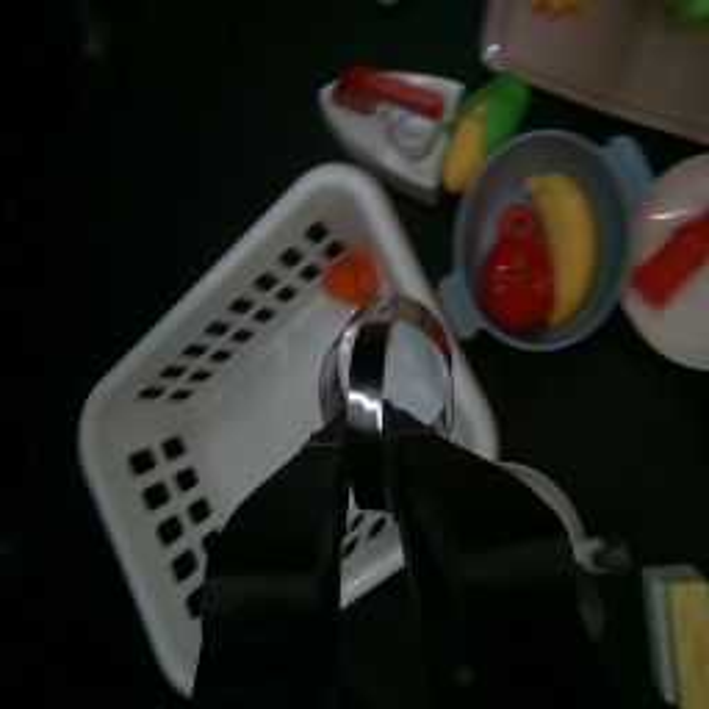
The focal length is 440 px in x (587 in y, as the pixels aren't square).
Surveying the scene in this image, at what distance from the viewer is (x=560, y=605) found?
0.071 metres

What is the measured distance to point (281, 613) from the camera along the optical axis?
0.070 metres

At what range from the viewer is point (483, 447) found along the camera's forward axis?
0.882 feet

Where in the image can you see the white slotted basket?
(209, 416)

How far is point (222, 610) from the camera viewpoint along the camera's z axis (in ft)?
0.227

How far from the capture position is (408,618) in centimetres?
38.3

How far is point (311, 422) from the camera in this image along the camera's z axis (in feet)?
1.312

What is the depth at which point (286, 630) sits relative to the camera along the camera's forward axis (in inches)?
2.74

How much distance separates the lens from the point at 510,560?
0.071 meters

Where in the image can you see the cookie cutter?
(402,350)
